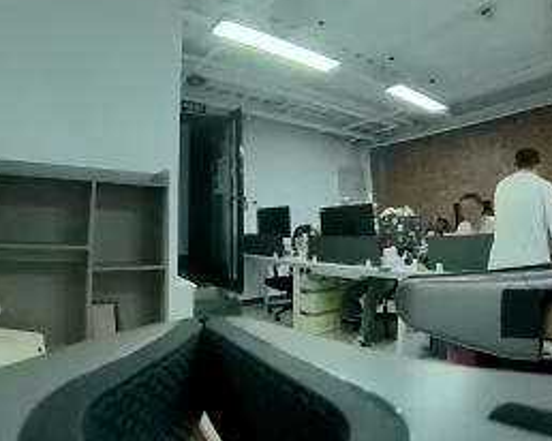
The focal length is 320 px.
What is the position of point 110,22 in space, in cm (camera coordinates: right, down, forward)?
(-62.0, -77.1, 99.1)

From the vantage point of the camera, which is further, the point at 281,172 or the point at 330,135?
the point at 330,135

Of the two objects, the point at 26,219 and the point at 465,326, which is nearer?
the point at 465,326

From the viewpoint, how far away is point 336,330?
3468 mm

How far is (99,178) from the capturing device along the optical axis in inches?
35.53

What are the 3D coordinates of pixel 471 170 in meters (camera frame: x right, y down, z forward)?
(3.056, -0.680, 4.861)

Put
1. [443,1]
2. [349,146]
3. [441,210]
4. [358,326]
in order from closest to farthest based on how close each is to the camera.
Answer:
[443,1] → [358,326] → [441,210] → [349,146]

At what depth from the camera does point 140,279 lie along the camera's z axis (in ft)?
3.64

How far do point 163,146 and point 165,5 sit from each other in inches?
25.92

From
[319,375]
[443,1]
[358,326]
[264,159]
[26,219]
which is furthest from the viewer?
[264,159]

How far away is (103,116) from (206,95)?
3.01 m

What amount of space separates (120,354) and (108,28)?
1325mm

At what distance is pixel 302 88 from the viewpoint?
150.91 inches

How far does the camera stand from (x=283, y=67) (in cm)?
336.0

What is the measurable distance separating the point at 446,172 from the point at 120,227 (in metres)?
5.28

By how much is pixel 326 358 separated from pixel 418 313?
6.2cm

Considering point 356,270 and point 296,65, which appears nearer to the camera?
point 356,270

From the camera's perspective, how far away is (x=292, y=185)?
4797 mm

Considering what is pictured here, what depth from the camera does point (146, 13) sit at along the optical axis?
1.09m

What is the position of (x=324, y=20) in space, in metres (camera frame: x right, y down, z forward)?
(0.499, -1.731, 2.570)

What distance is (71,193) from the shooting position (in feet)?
3.09

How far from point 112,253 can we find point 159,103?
0.61 meters

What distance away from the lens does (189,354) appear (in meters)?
0.10
